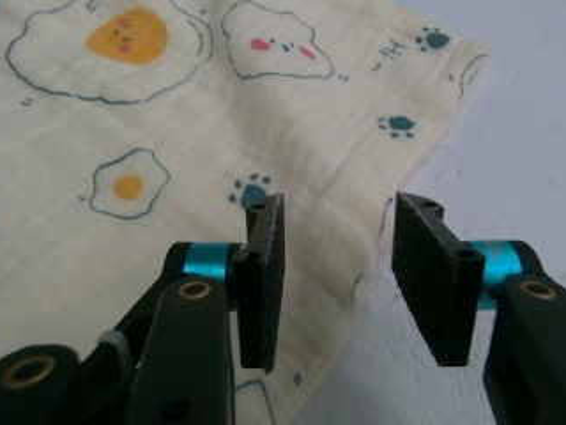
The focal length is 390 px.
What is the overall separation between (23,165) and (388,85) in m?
0.153

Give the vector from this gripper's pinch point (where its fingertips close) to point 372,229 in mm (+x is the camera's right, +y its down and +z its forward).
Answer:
(19, 0, 27)

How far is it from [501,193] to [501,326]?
0.328ft

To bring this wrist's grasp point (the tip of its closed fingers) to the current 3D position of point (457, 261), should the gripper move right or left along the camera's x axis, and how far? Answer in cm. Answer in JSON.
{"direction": "right", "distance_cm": 1.8}

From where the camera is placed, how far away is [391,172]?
0.151 metres

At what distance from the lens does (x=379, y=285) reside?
12.9 centimetres

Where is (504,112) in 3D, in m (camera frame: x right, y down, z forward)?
(0.102, -0.046, 0.170)

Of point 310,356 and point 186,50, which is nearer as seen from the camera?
point 310,356

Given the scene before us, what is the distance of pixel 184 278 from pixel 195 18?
0.163m

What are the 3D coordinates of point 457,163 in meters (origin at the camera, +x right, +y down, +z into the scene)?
(0.072, -0.020, 0.155)

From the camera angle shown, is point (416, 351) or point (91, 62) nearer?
point (416, 351)

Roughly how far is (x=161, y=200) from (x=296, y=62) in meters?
0.089

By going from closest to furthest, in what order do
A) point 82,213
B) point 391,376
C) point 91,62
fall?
1. point 391,376
2. point 82,213
3. point 91,62

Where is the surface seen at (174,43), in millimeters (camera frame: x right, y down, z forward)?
(-51, -80, 183)

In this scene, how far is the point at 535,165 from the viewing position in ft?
0.512

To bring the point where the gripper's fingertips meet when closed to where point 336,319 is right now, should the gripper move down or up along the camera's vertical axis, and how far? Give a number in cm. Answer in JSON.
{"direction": "down", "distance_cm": 2.8}

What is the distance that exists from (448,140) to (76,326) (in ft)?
0.505

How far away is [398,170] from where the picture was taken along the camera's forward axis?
0.499 ft

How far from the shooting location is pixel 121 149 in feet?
0.499

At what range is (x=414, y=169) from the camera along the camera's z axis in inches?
6.01

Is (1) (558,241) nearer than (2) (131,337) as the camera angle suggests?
No

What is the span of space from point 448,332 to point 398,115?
0.115 metres

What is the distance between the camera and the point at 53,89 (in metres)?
0.166

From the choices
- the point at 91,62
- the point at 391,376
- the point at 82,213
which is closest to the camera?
the point at 391,376

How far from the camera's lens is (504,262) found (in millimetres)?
74

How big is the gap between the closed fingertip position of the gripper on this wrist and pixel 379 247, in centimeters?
3.2

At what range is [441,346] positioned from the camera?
75 mm
